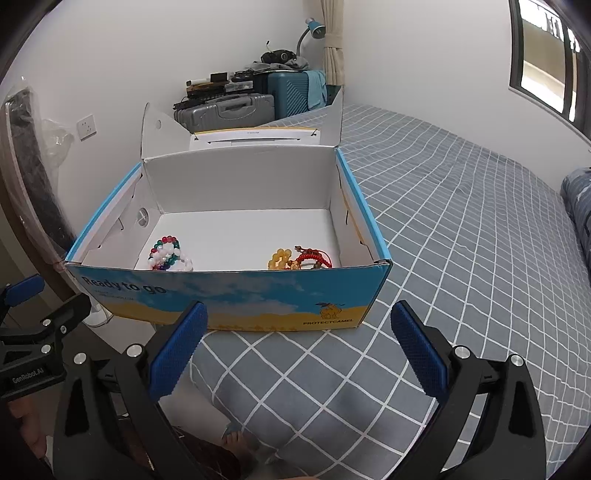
Query: please estimate depth for the grey checked cover seen at (462, 229)
No need to be exact.
Result: 40 centimeters.
Query: Between the spot at (220, 294) and the spot at (451, 109), which is further from where the shot was taken?
Result: The spot at (451, 109).
Query: What's the range from the camera to the spot at (279, 191)? No need to be exact.
Result: 38 centimeters.
